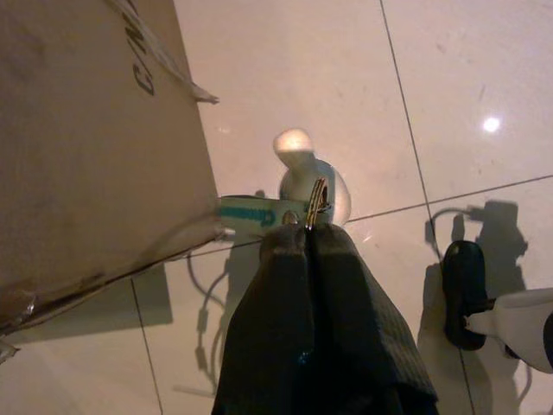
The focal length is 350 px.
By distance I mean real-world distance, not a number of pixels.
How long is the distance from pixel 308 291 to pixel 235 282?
0.602 m

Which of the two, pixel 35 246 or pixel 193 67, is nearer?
pixel 35 246

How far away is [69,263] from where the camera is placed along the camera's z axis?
21.5cm

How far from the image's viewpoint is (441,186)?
0.621 meters

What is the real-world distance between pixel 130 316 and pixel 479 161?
0.702 meters

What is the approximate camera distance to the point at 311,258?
0.256 ft

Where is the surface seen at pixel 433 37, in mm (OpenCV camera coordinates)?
(276, -299, 607)

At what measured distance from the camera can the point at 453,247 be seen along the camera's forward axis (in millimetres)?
627

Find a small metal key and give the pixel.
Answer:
(318, 199)

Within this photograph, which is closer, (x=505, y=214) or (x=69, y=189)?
(x=69, y=189)

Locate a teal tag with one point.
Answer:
(249, 213)

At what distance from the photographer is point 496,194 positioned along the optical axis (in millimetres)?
620

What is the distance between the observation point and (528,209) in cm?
62.2

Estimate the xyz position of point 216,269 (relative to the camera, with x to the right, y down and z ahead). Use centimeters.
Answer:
(-11.1, 11.4, 65.2)

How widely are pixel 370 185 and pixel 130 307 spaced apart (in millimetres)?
503

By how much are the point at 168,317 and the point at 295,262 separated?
2.155ft

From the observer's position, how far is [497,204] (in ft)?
2.043

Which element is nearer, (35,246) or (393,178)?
(35,246)

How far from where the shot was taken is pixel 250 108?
63.1cm
